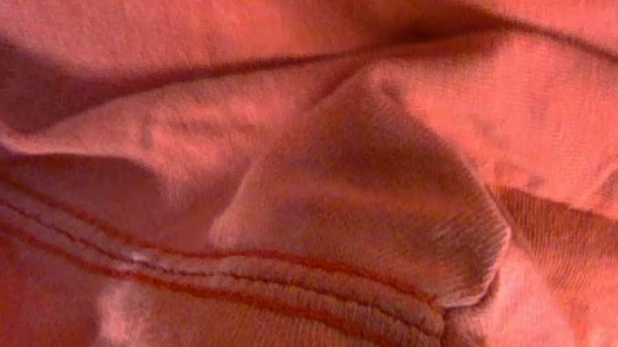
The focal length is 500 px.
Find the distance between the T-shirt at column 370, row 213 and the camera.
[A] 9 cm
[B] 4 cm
[A]
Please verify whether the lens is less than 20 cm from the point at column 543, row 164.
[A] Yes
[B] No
[A]
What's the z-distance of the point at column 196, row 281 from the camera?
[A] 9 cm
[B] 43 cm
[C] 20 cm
[A]
